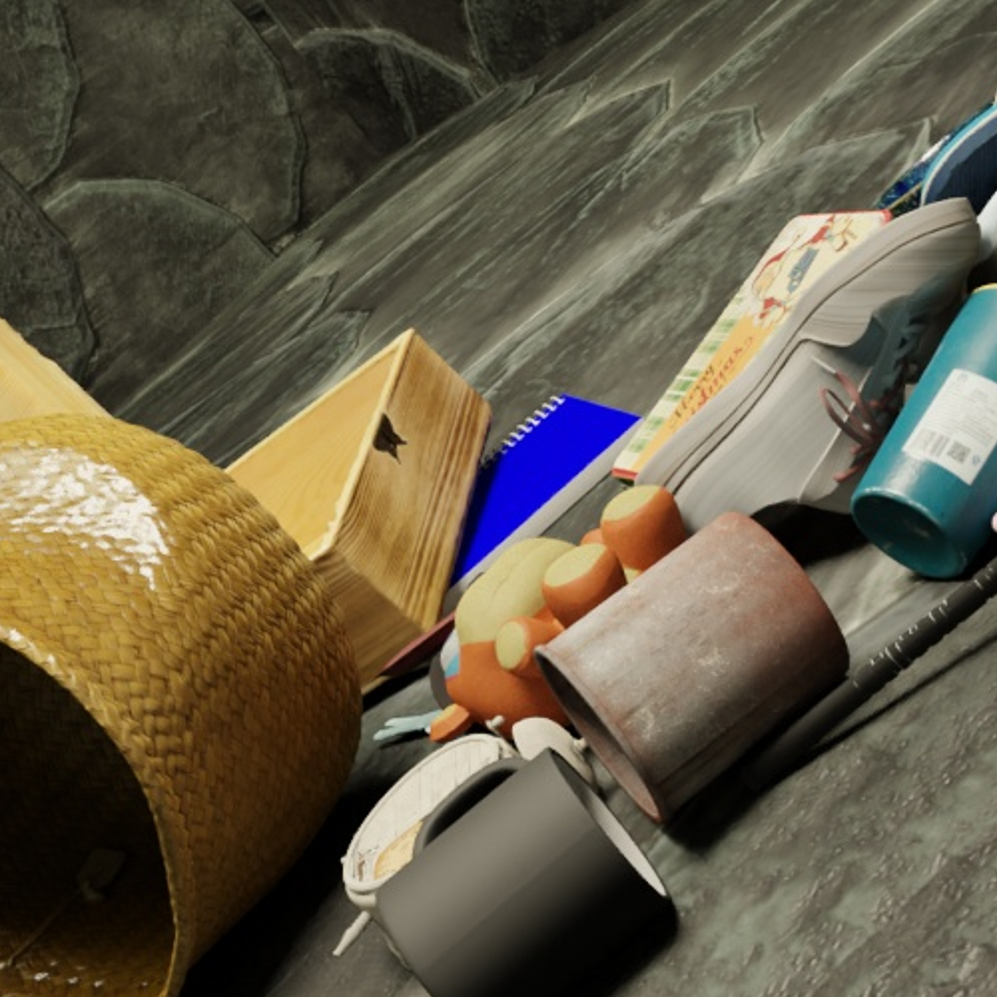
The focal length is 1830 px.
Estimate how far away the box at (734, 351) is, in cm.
105.5
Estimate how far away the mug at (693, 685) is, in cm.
79.0
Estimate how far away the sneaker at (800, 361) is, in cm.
89.4
